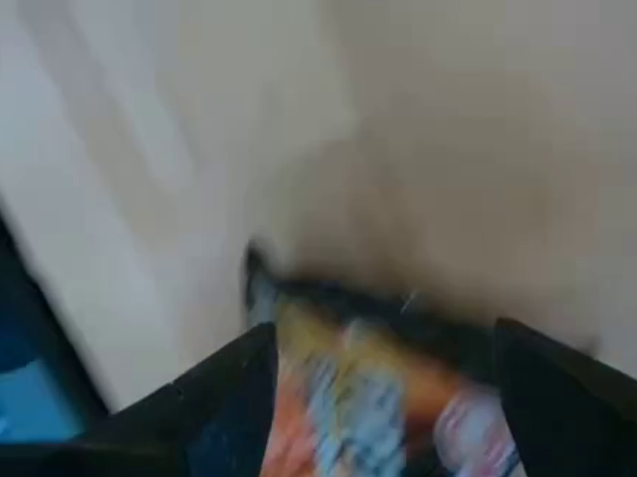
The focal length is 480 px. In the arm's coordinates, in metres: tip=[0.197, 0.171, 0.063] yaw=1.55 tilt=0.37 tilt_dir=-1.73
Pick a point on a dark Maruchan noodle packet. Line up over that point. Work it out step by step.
Dark Maruchan noodle packet: at (392, 452)
Spot straight below the gripper: (436, 261)
Gap right in the image ≈ -0.003 m
Gap up in the image ≈ -0.052 m
Image right, in the arm's axes = (cos(yaw), sin(yaw)) = (cos(1.55), sin(1.55)) = (0.021, 1.000)
Image up, in the arm's axes = (-sin(yaw), cos(yaw)) = (-1.000, 0.021)
Move = gap right × image right + gap up × image up = -0.003 × (0.021, 1.000) + (-0.052) × (-1.000, 0.021) = (0.052, -0.004) m
New position = tip + move = (0.197, 0.171) + (0.052, -0.004) = (0.249, 0.167) m
Length of the move = √(0.052² + (-0.004)²) = 0.052 m
Lined up before moving (within 0.02 m)? 0.052 ≥ 0.02, so no
